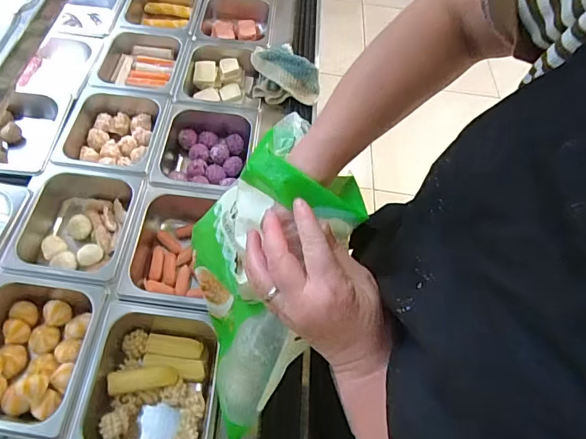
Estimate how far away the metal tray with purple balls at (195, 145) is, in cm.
74.6
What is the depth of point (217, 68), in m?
0.81
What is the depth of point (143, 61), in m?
0.82
